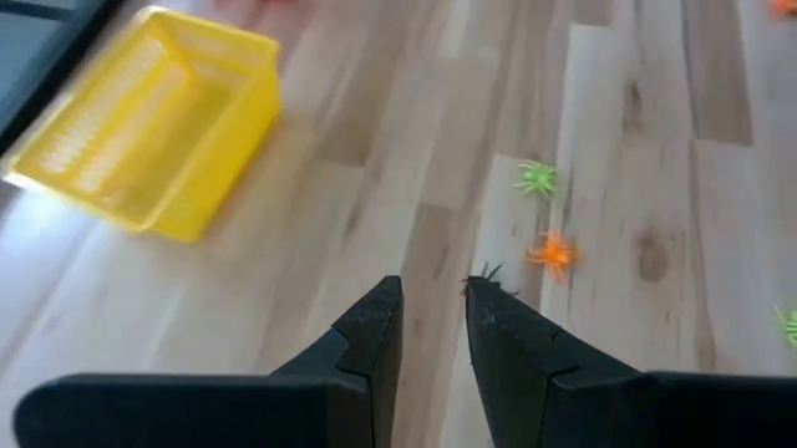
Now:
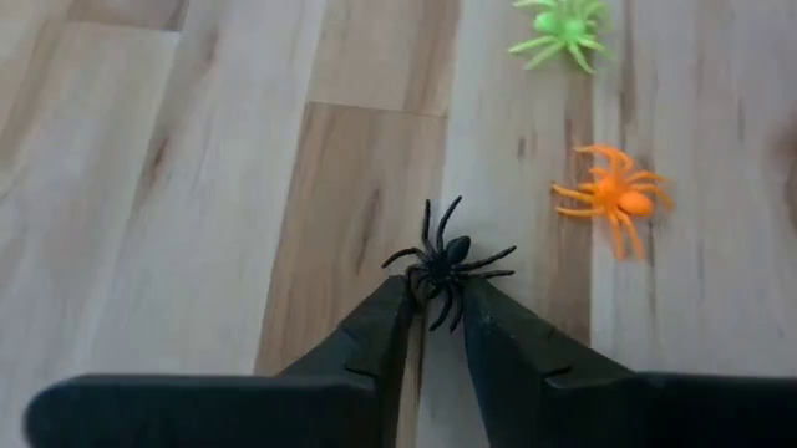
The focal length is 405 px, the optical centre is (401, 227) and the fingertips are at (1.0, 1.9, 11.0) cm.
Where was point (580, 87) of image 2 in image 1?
[545, 205]
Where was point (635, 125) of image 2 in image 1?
[568, 224]
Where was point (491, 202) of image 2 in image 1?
[497, 254]
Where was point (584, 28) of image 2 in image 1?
[547, 179]
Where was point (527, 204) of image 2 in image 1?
[514, 256]
